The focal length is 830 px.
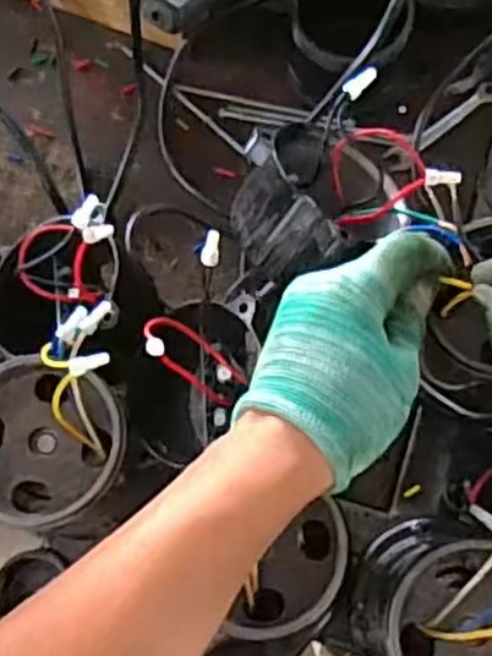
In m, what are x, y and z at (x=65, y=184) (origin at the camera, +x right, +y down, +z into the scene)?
(-0.149, -0.121, 0.687)

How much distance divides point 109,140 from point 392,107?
24.2 cm

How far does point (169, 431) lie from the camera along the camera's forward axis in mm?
532

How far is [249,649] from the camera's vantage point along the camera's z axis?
0.591 meters

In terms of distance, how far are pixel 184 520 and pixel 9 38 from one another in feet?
1.751

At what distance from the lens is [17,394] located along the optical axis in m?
0.466

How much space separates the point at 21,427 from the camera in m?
0.466

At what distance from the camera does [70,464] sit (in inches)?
18.30

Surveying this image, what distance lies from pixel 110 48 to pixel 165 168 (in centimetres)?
12.4

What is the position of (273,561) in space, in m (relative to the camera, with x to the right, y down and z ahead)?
(0.015, 0.123, 0.446)

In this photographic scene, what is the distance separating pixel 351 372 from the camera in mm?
374

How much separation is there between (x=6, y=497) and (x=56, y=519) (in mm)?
38

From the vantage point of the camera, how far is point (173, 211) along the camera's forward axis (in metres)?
0.667

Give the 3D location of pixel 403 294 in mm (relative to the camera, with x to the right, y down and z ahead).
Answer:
(79, -18, 411)

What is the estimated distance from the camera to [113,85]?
70.9cm

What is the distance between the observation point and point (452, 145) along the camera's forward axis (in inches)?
26.66

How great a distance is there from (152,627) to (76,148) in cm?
45.1
